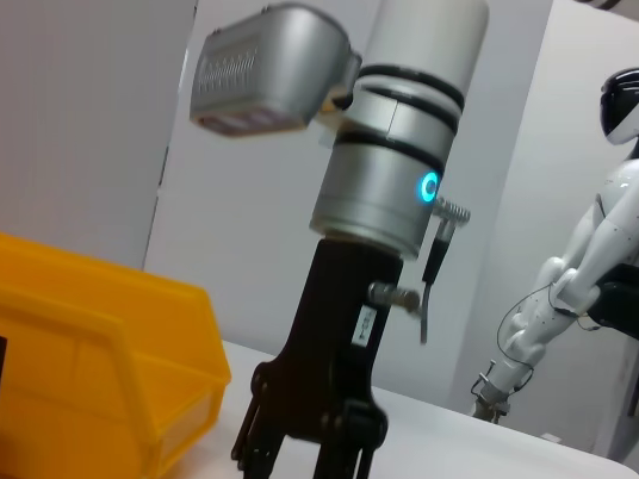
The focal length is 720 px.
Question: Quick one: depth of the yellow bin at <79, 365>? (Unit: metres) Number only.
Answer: 0.42

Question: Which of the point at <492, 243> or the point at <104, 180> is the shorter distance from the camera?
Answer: point at <104, 180>

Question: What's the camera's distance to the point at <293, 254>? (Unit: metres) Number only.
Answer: 0.88

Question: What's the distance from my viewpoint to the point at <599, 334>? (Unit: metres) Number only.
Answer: 2.50

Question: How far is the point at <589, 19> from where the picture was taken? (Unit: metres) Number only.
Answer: 2.41

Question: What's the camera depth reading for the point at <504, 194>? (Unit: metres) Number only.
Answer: 2.51

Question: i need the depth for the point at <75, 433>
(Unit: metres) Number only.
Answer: 0.43

